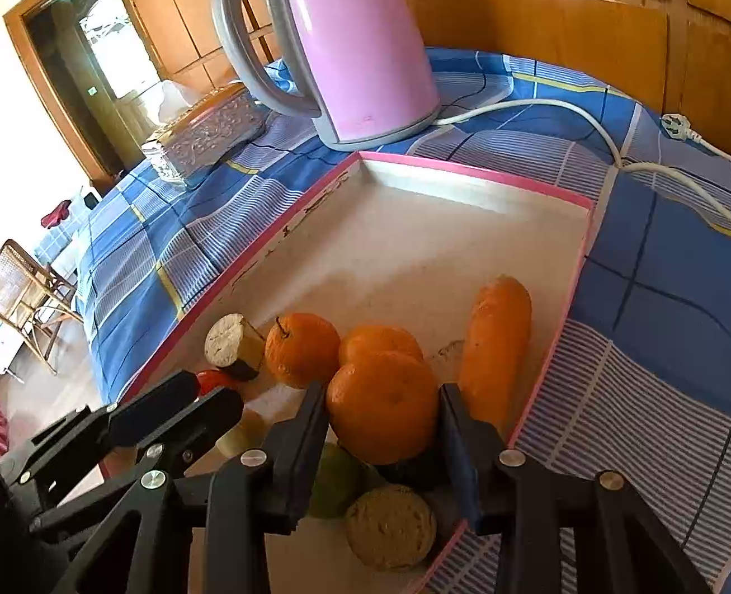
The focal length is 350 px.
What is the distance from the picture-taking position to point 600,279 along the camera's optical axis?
17.1 centimetres

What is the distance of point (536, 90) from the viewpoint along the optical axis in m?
0.324

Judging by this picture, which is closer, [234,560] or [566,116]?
[234,560]

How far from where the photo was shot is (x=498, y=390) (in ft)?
0.388

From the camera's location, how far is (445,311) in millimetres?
184

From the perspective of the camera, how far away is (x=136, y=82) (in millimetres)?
2544

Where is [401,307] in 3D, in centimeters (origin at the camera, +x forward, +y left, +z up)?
(19.4, -2.0, -0.6)

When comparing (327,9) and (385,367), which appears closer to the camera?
(385,367)

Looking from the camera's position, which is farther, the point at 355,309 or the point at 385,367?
the point at 355,309

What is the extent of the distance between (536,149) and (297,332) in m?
0.233

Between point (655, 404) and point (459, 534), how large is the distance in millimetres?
119

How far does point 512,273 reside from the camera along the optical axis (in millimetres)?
185

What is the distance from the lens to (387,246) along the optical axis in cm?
22.8

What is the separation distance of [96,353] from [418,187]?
13.94 inches

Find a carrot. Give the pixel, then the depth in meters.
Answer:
(493, 347), 0.131 meters

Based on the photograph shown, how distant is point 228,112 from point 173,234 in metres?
0.221

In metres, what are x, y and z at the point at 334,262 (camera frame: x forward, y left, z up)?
(0.233, 0.021, 0.024)

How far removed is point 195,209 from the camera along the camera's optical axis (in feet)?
1.200

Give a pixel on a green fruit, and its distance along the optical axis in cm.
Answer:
[336, 481], 11.9 cm
